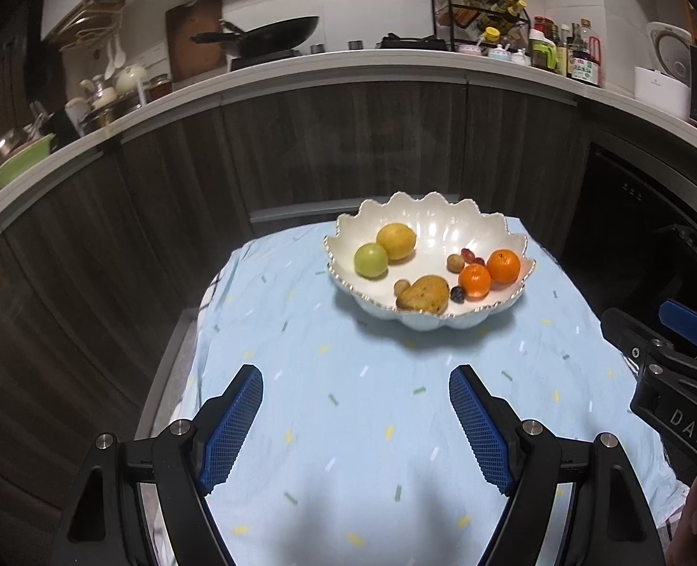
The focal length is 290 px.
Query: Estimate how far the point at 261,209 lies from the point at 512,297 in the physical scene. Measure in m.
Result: 0.668 meters
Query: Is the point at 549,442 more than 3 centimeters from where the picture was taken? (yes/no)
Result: yes
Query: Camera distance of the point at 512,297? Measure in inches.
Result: 11.1 inches
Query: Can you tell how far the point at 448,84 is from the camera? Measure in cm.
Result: 54.4 centimeters
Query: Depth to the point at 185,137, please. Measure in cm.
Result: 60.3 centimeters
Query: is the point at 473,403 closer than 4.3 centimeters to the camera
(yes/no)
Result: no
